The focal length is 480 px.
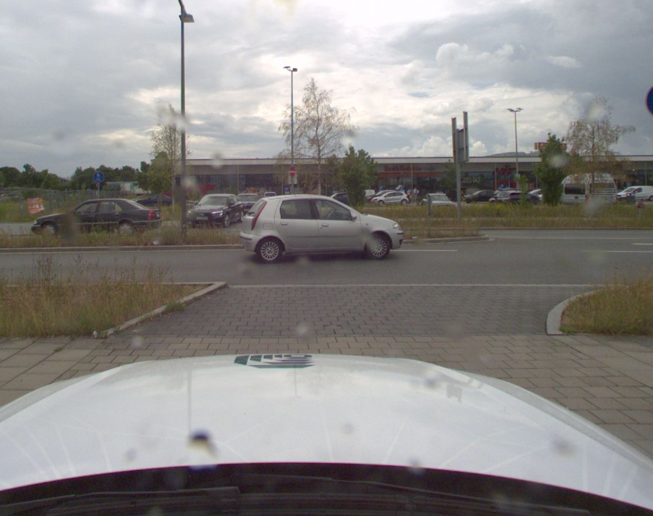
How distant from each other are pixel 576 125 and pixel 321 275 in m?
23.3

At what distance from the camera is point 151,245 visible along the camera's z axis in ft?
40.6

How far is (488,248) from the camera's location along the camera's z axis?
42.4 feet

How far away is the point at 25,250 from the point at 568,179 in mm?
27021

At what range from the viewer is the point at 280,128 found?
27156mm

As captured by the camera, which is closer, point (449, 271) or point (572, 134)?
point (449, 271)

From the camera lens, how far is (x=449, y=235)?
48.4 ft

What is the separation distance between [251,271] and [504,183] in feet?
224

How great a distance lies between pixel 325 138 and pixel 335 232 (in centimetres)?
1911

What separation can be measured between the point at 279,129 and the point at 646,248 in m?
18.9

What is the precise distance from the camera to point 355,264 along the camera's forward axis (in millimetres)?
10356

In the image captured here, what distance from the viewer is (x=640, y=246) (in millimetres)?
13585

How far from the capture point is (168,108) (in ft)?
88.3

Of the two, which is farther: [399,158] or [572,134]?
[399,158]

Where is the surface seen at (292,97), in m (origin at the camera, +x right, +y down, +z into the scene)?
(-2.45, -11.23, 32.65)

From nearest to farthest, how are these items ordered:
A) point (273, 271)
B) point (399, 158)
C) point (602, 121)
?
point (602, 121), point (273, 271), point (399, 158)

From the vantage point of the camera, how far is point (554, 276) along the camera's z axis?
931 centimetres

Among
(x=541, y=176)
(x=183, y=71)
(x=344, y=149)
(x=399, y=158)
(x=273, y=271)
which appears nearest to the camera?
(x=273, y=271)

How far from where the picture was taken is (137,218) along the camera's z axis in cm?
1356

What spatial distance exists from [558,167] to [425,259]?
83.9 feet

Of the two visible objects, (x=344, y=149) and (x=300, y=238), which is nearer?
(x=300, y=238)

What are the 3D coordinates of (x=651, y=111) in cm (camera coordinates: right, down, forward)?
(438, -201, 684)

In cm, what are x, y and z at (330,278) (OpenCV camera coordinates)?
(4, 35, 881)
